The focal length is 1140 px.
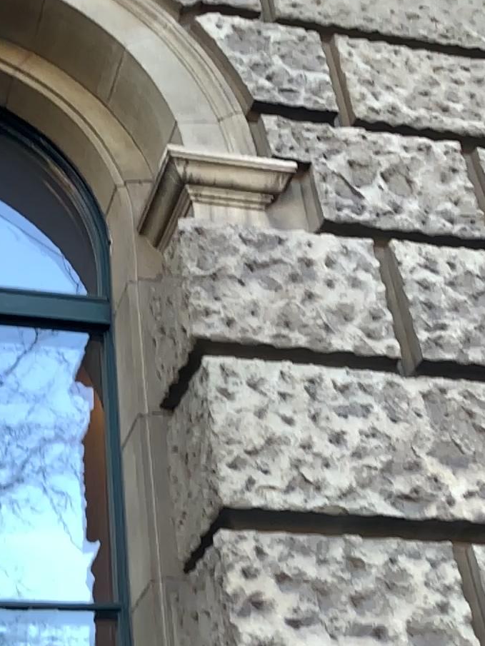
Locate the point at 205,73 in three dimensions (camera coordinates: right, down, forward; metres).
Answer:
(-0.13, -0.88, 3.97)

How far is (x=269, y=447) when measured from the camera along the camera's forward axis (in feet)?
10.0

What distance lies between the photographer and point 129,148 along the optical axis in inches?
158

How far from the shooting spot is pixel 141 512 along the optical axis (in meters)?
3.40

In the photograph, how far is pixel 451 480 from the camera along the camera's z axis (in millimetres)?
3157

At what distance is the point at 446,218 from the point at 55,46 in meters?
1.55

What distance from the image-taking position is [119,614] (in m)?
3.39

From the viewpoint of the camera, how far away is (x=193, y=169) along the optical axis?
3589mm

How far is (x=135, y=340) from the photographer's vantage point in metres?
3.69

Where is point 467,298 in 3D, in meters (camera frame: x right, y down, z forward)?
(0.70, -0.08, 3.61)

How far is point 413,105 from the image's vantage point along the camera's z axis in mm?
4144

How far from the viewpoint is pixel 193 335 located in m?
3.22

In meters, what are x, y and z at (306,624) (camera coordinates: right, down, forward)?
(0.15, 0.69, 2.74)
